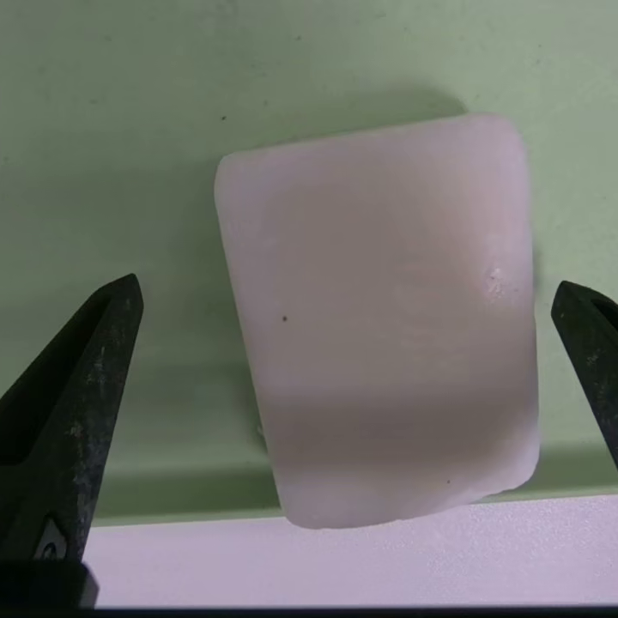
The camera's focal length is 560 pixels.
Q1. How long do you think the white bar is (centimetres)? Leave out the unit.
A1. 8.2

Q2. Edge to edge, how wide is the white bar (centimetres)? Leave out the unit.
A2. 5.8

